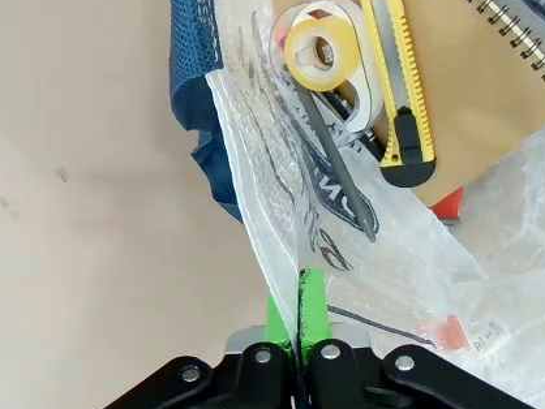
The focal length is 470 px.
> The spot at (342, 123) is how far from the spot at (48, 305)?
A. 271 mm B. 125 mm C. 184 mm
A. 271 mm
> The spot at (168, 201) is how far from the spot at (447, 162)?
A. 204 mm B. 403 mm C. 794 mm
A. 204 mm
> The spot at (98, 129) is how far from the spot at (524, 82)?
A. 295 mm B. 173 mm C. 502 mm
A. 295 mm
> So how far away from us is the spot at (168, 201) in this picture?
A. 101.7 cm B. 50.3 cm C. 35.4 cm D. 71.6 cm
C. 35.4 cm
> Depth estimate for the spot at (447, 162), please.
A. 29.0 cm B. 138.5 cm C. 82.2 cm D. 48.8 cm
A. 29.0 cm
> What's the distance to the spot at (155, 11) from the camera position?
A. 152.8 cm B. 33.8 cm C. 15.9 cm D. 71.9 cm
B. 33.8 cm
